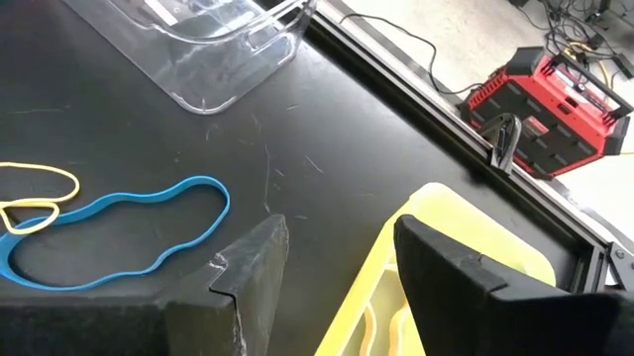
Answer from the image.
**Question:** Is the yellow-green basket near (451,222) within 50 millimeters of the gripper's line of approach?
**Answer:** Nope

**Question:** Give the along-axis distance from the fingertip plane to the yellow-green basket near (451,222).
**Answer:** Something like 14 centimeters.

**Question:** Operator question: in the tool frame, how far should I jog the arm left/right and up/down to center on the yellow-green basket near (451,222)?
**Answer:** The gripper should go 10 centimeters to the right and 7 centimeters down.

